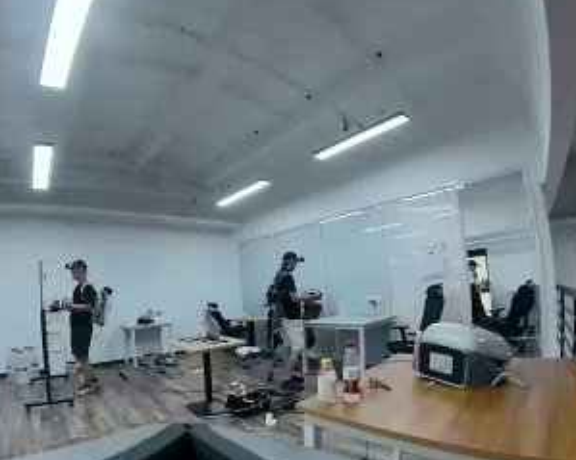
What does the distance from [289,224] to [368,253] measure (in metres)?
1.730

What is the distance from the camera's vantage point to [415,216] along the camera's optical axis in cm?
432.1

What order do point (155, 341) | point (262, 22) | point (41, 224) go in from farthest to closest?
point (155, 341) > point (41, 224) > point (262, 22)

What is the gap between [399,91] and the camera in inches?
153.96

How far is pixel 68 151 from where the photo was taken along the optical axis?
386.5 centimetres

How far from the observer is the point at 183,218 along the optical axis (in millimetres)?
5558

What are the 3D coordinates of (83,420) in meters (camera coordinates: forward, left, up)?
(1.992, 1.925, -1.875)

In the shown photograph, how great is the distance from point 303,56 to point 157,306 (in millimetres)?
4761

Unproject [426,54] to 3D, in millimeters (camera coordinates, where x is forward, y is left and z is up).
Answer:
(3178, -1628, 1963)

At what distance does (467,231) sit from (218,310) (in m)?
4.726

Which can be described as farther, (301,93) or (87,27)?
(301,93)

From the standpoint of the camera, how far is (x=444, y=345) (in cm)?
115.5

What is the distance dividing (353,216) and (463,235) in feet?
5.526

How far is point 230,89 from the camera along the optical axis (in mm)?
3704

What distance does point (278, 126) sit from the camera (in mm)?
4643

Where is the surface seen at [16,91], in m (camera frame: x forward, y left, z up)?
(2.388, 2.990, 1.842)

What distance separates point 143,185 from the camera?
5.086 metres

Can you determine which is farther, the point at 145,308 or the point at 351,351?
the point at 145,308

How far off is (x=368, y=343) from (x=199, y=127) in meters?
4.220

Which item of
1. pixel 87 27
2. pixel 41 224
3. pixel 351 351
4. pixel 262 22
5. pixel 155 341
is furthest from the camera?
pixel 155 341

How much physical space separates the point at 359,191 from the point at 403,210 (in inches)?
31.59

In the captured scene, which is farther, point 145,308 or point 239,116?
point 145,308

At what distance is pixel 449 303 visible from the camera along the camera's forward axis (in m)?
3.822
